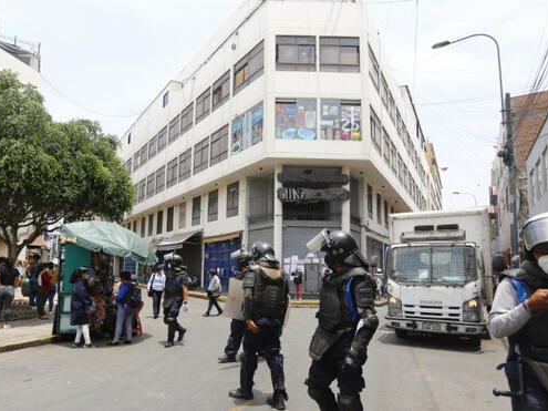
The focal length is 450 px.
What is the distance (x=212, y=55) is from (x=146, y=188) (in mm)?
15389

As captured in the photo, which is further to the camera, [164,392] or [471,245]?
[471,245]

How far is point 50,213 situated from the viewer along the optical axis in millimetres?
15133

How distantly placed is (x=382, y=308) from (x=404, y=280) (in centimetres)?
996

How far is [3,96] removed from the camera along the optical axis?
1222 cm

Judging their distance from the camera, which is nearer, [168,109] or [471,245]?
[471,245]

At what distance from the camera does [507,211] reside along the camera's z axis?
36.6 metres

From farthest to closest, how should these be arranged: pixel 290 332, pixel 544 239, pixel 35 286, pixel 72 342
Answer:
1. pixel 35 286
2. pixel 290 332
3. pixel 72 342
4. pixel 544 239

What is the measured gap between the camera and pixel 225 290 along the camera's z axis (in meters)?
26.9

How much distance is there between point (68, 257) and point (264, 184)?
16.3 meters

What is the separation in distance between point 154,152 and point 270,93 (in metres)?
19.3

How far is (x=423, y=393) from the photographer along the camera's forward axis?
5790 millimetres

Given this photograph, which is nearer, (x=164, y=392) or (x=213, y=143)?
(x=164, y=392)

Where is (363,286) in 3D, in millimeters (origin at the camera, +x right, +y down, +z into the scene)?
(784, 706, 3898)

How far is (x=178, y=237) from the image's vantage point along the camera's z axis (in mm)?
31241

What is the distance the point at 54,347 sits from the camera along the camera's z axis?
353 inches

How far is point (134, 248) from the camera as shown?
33.5ft

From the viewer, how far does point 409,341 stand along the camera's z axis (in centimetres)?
993

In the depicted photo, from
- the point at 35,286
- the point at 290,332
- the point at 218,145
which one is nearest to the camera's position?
the point at 290,332

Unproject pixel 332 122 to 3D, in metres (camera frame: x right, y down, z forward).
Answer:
(2.93, -4.15, 22.22)

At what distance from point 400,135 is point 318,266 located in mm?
15632

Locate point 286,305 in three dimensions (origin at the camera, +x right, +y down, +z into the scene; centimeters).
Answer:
(16, 128, 573)

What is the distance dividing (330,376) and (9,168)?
35.6 feet
